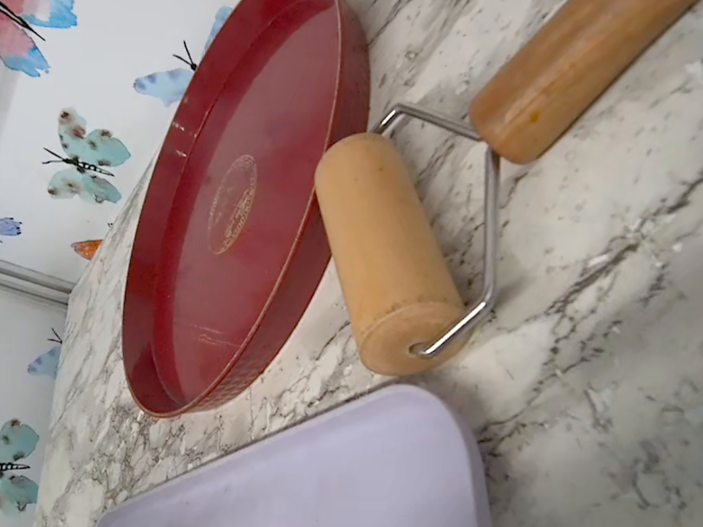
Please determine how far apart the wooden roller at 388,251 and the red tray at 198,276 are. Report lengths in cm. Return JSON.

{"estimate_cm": 25.5}

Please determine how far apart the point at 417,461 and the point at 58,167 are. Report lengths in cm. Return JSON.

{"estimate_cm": 64.8}

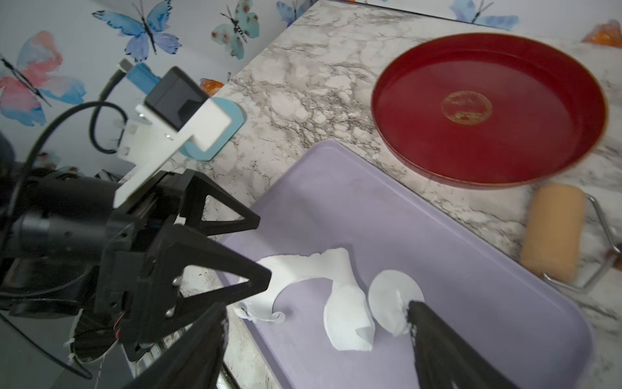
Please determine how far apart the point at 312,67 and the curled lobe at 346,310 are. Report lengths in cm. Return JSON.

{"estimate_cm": 47.0}

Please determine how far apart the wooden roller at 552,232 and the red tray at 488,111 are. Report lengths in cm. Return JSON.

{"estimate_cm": 20.1}

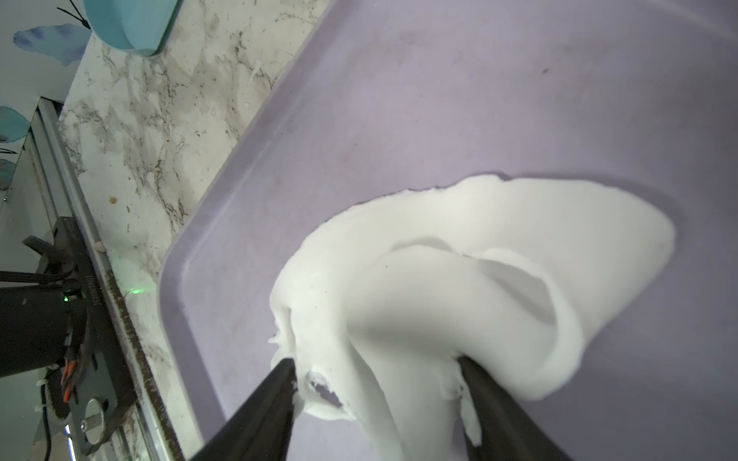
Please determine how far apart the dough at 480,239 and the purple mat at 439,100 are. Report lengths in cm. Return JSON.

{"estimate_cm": 5.8}

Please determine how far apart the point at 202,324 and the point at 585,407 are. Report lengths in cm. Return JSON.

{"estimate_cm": 19.6}

